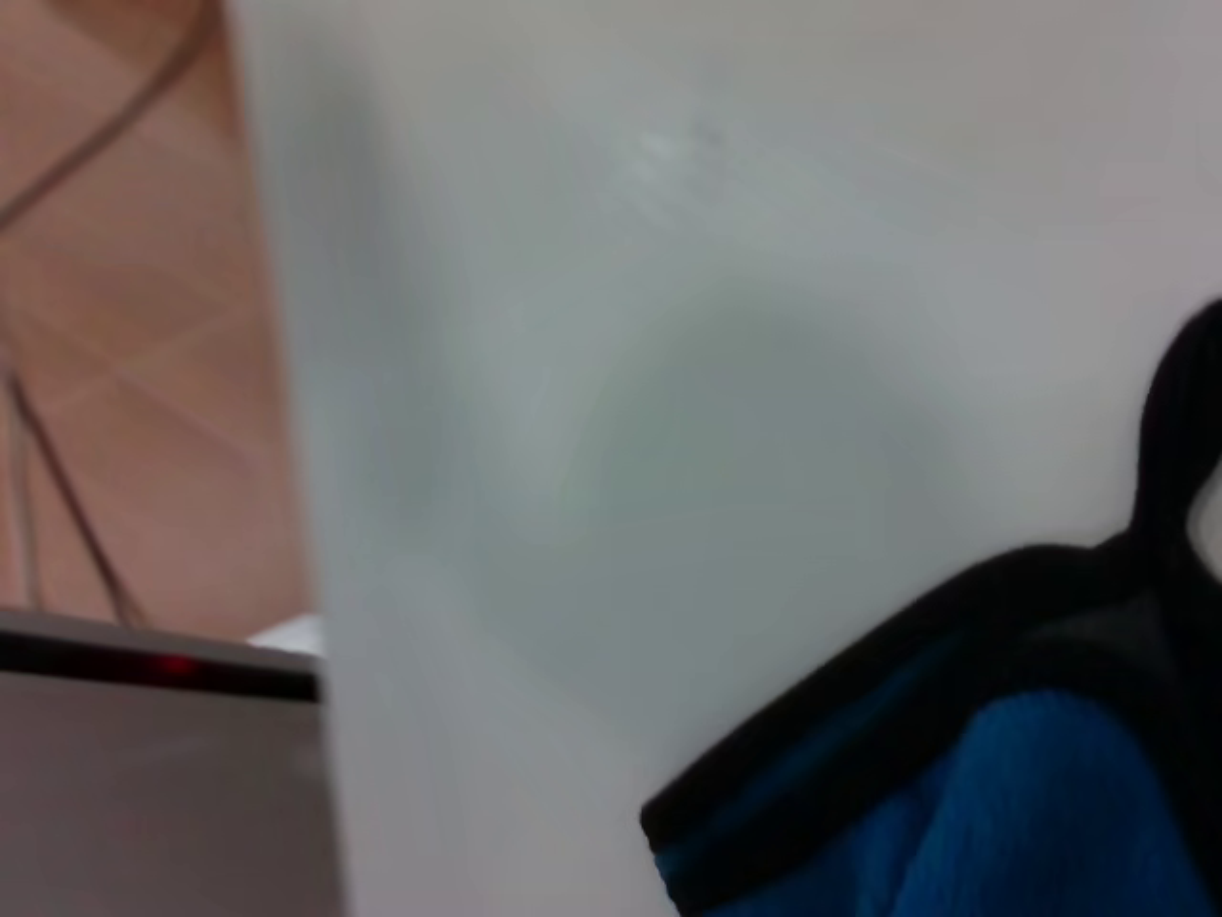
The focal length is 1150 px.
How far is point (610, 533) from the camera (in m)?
0.249
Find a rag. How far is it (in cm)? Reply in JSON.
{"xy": [1041, 805], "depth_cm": 19.7}
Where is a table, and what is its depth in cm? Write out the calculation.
Pixel: (726, 383)
Endpoints: (302, 458), (1133, 458)
Size in the image = 1133 - 302 = 831 px
Physical size ≈ 18.9 cm
Depth = focal length · physical size / size in the image = 1150 · 18.9 / 831 = 26.2 cm
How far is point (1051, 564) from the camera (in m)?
0.208
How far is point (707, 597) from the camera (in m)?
0.236
